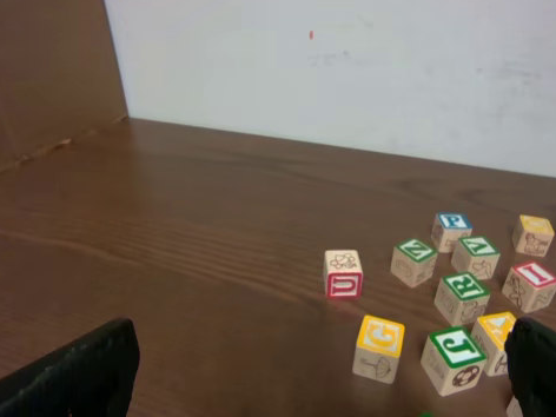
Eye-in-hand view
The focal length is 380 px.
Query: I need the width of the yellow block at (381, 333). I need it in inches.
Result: 1.1 in
